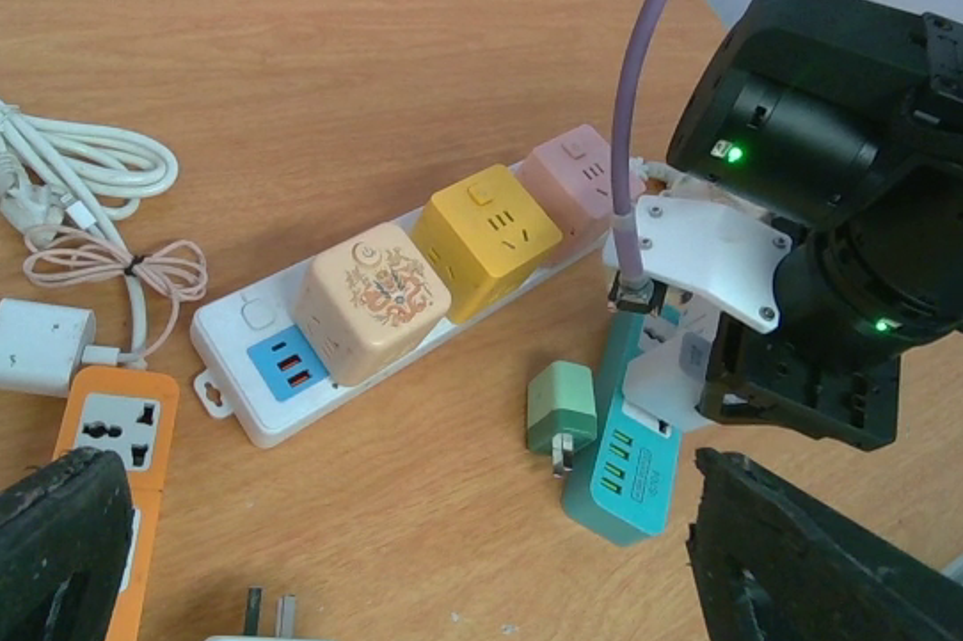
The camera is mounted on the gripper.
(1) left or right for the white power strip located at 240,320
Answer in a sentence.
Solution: Relative to my fingers, the white power strip located at 240,320 is on my left.
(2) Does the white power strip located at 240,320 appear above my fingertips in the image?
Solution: Yes.
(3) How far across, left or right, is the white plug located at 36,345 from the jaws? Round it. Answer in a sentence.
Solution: To line the gripper up with the white plug located at 36,345, it needs to move 18 cm left.
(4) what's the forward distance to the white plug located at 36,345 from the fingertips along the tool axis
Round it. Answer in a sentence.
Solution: The gripper's remaining advance to be level with the white plug located at 36,345 is 20 cm.
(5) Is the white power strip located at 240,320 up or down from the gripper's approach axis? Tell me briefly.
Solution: It's down in the gripper's frame.
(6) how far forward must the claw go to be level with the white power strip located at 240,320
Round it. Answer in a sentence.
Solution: Counting only the direction the gripper points, the white power strip located at 240,320 is ahead of the jaw tips by 24 cm.
